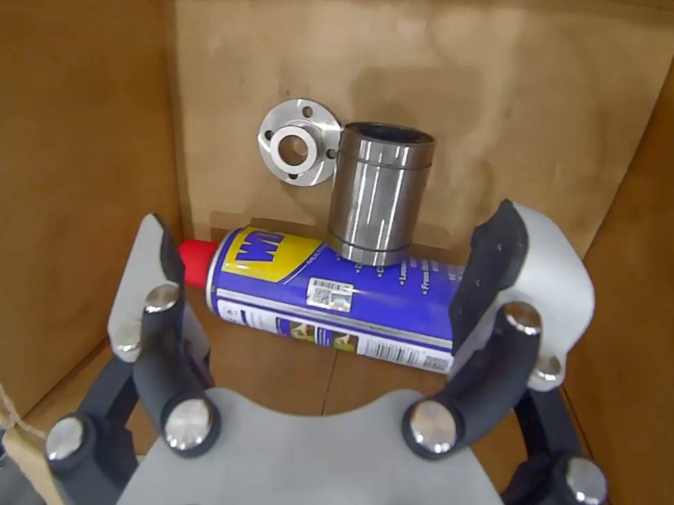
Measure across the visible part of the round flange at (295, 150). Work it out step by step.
Actual size ≈ 5.5 cm
Edge pixels: (290, 184), (305, 98)
Size in the image = √((305 − 290)² + (184 − 98)²) = 87 px
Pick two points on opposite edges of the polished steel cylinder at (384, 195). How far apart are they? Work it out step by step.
Actual size ≈ 4.7 cm
Edge pixels: (334, 186), (421, 202)
Size in the image = √((421 − 334)² + (202 − 186)²) = 88 px
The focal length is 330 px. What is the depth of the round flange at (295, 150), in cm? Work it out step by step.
Distance = focal length × actual size / size in the image = 330 × 5.5 / 87 = 20.9 cm
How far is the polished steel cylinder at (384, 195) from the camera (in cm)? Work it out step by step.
Distance = focal length × actual size / size in the image = 330 × 4.7 / 88 = 17.6 cm
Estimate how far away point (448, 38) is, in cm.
16.7
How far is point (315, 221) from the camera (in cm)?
23.1
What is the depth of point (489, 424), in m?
0.058
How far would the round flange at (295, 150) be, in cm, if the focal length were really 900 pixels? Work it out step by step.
Distance = focal length × actual size / size in the image = 900 × 5.5 / 87 = 56.9 cm
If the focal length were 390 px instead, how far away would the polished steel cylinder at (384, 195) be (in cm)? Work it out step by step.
Distance = focal length × actual size / size in the image = 390 × 4.7 / 88 = 20.8 cm
